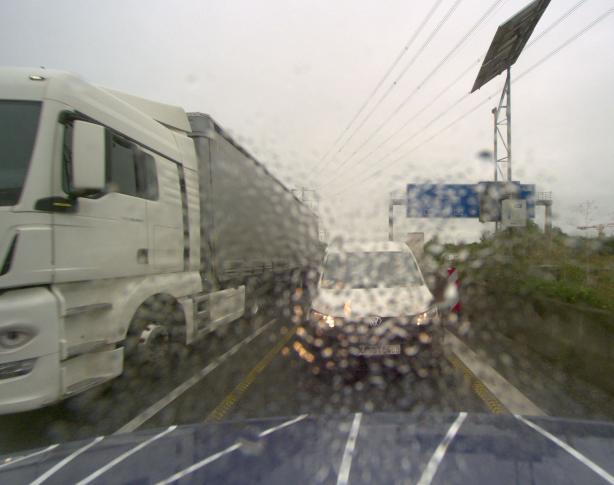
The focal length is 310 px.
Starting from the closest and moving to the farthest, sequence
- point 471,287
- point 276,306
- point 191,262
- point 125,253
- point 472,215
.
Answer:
point 125,253 → point 191,262 → point 471,287 → point 276,306 → point 472,215

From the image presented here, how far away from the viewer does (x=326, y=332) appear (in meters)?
3.48

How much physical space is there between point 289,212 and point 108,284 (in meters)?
8.31

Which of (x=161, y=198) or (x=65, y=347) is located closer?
(x=65, y=347)

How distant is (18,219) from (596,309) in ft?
20.3

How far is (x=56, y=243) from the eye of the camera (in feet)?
10.2

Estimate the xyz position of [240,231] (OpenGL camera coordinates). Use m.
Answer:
(-1.35, 0.22, -7.05)

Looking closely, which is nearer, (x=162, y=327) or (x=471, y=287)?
(x=162, y=327)

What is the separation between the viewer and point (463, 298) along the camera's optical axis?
23.8ft

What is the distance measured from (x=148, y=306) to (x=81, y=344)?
2.48 feet

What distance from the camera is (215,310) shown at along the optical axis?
5838 millimetres

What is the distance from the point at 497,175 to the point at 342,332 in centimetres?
688

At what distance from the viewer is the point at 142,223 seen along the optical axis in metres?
4.17

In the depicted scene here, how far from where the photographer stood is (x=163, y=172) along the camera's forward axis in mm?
4713

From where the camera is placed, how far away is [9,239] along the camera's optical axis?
293cm

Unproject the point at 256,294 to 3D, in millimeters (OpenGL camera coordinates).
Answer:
(-1167, -1290, -7882)

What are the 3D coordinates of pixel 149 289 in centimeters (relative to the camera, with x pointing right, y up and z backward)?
(-191, -61, -426)

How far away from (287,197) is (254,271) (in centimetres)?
424

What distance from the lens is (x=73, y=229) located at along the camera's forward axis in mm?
3291

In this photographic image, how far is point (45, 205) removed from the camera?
3.06 metres

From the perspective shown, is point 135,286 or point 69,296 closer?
point 69,296

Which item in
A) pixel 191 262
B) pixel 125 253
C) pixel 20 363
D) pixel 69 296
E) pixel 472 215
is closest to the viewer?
pixel 20 363

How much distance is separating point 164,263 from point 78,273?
4.08ft
